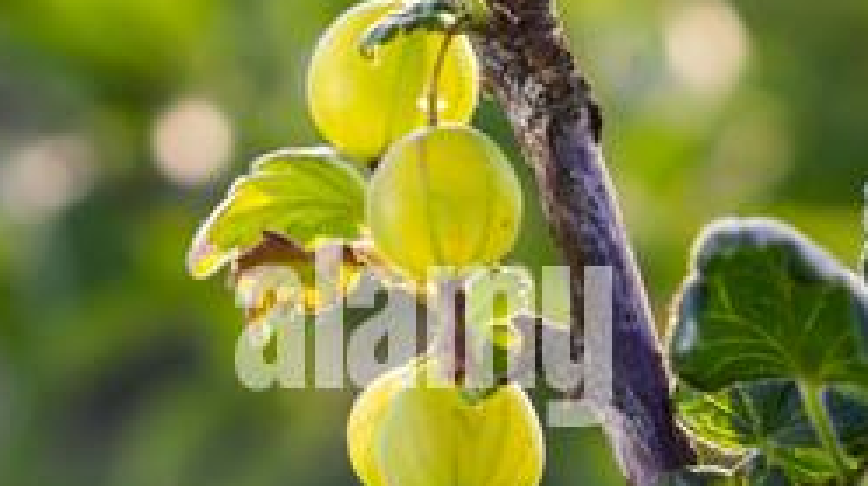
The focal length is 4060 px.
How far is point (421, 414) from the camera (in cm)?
36.4
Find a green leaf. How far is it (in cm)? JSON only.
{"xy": [782, 316], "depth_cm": 34.7}
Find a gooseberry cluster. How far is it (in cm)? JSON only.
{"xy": [428, 246], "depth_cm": 36.1}
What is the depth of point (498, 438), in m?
0.36
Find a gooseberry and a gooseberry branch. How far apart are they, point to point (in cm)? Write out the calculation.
Gooseberry: at (386, 82), depth ≈ 37.7 cm
Gooseberry branch: at (645, 459), depth ≈ 36.6 cm
Difference in the image plane ≈ 4.2 cm
Depth difference = 37.7 − 36.6 = 1.1 cm
Straight-line distance = √(difference in the image plane² + depth difference²) = √(4.2² + 1.1²) = 4.3 cm
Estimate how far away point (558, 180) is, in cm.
36.2
